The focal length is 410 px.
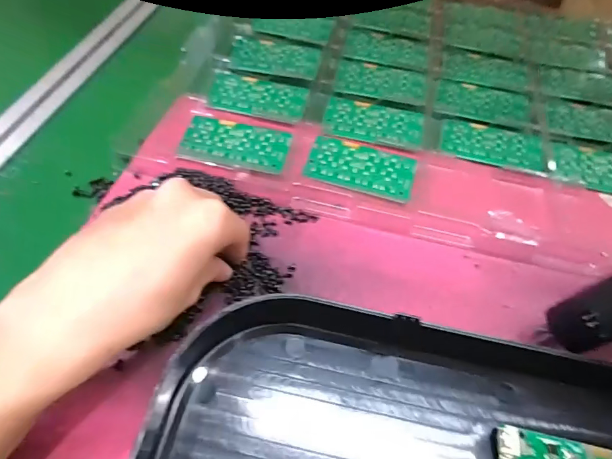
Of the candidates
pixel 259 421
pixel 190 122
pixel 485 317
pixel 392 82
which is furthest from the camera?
pixel 392 82

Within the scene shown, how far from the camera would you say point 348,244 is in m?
0.32

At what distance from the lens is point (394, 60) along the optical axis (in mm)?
470

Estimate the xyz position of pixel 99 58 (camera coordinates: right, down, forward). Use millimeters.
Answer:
(-220, -182, 437)

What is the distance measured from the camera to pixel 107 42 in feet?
1.47

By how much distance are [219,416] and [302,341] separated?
6.8cm

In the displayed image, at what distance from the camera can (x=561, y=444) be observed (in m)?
0.24

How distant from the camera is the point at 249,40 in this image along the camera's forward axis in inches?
18.02

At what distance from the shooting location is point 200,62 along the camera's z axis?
1.394ft

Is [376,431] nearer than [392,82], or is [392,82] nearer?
[376,431]

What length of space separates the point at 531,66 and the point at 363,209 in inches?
12.51

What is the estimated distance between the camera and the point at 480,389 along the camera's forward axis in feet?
0.87

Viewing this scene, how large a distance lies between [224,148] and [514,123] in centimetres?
29.1

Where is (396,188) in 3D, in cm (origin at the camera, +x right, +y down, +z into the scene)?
(7.7, -3.5, 35.0)

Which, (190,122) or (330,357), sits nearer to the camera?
(330,357)

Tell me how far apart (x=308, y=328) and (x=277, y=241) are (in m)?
0.07

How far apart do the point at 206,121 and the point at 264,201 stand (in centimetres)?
10.2

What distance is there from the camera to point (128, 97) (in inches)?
15.13

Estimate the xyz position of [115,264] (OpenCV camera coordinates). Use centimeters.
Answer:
(-8.6, 1.6, 18.6)

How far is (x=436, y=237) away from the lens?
0.33 meters

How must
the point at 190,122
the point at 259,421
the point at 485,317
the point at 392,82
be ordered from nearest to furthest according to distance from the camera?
the point at 259,421, the point at 485,317, the point at 190,122, the point at 392,82

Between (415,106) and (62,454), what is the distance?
402 millimetres

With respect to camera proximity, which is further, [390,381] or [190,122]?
[190,122]
